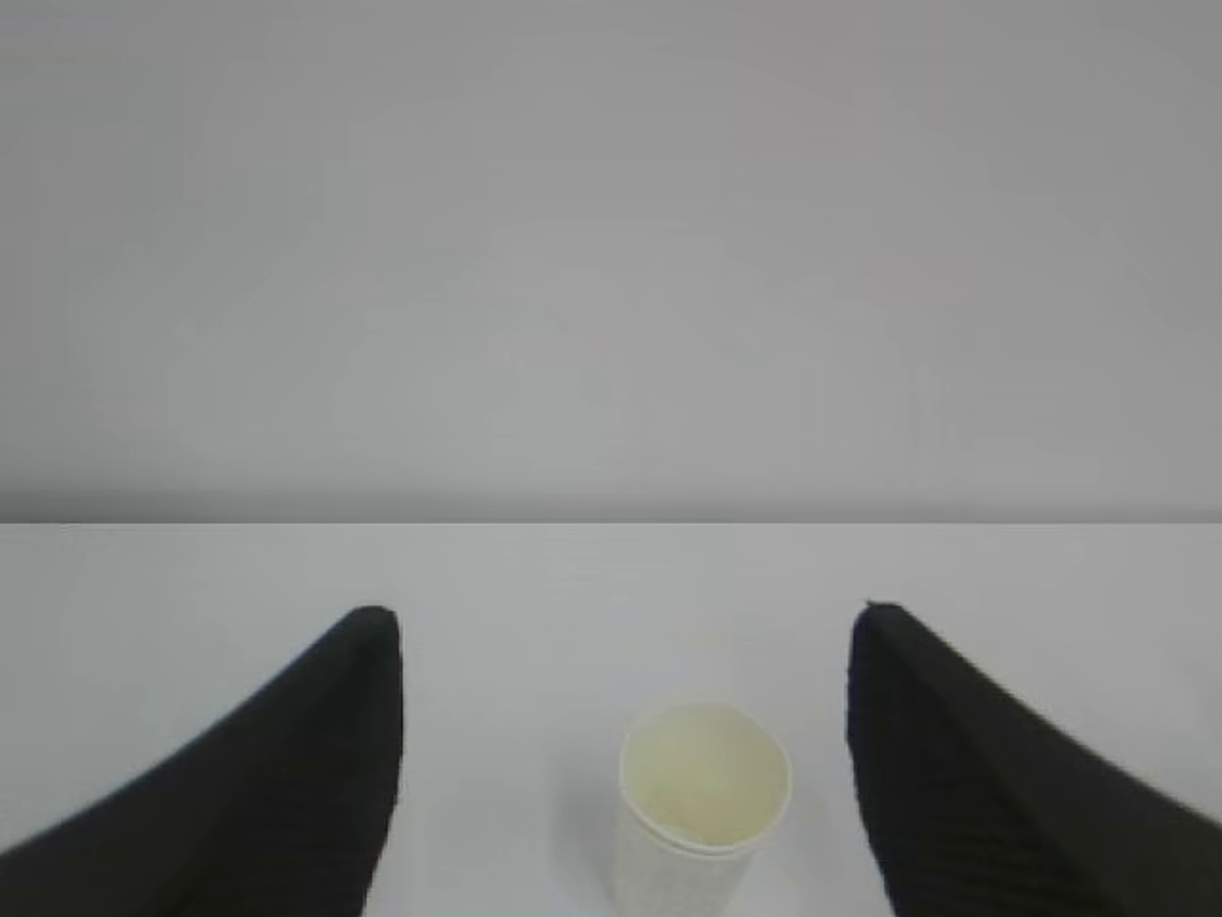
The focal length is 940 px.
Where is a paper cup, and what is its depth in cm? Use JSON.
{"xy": [707, 782], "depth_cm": 42.5}
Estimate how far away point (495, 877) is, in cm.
42.3
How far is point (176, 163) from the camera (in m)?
0.477
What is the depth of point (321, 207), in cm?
50.3
